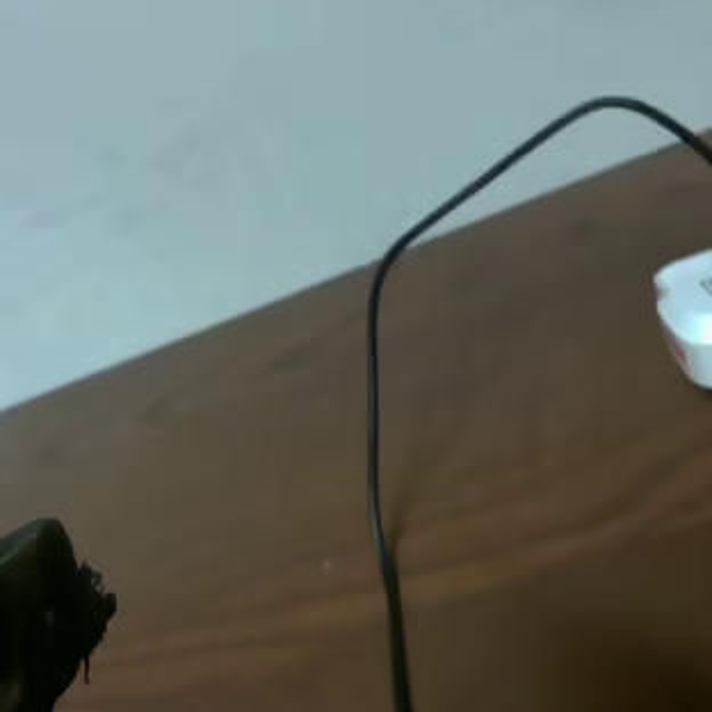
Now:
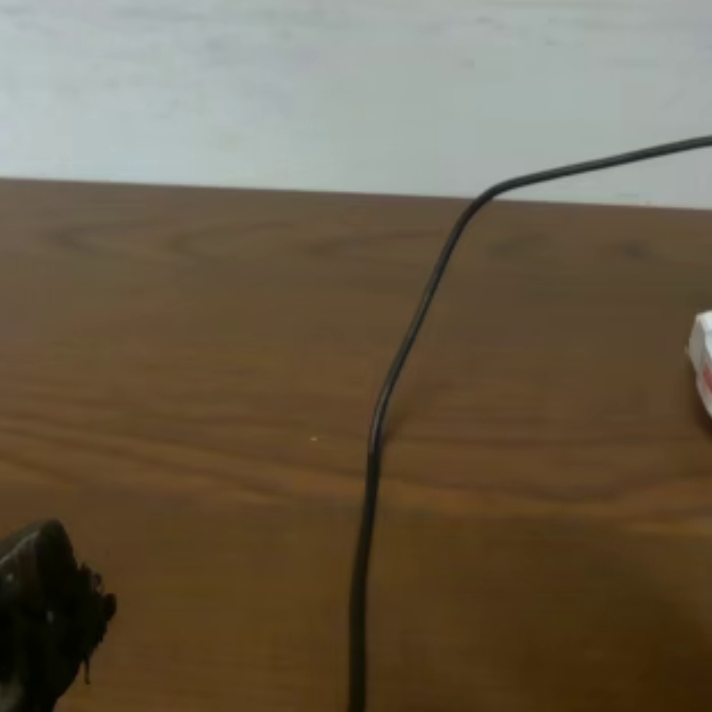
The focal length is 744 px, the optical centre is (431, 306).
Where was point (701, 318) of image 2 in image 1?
[658, 278]
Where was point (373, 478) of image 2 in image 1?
[391, 584]
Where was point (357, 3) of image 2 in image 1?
[223, 117]
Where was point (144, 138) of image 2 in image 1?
[93, 322]
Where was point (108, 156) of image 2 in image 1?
[69, 353]
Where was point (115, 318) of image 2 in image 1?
[115, 515]
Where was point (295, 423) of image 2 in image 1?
[305, 554]
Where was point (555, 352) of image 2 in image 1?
[533, 371]
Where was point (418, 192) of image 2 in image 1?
[363, 261]
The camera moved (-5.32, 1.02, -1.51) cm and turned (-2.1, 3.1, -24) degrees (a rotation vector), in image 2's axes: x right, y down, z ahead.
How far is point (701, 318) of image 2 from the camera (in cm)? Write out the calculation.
Match in image 1: (658, 278)
Lens distortion: small
With the camera's turn undone = (658, 278) rotated by (2.1, -3.1, 24) degrees = (613, 337)
Shift in x = 613 - 701 = -88 px
Pixels from centre = 613 - 431 = 182 px
Depth = (focal length * move right - pixels from centre * move ahead) / shift = (744 * (-5.32) - 182 * (-1.51)) / (-88) = (-3958.08 - (-274.82)) / (-88) = -3683.26 / (-88) = 41.9 cm
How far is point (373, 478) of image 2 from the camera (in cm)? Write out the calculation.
Match in image 1: (391, 584)
Lens distortion: small
With the camera's turn undone = (391, 584) rotated by (2.1, -3.1, 24) degrees = (249, 508)
Shift in x = 249 - 373 = -124 px
Pixels from centre = 249 - 431 = -182 px
Depth = (focal length * move right - pixels from centre * move ahead) / shift = (744 * (-5.32) - (-182) * (-1.51)) / (-124) = (-3958.08 - 274.82) / (-124) = -4232.9 / (-124) = 34.1 cm
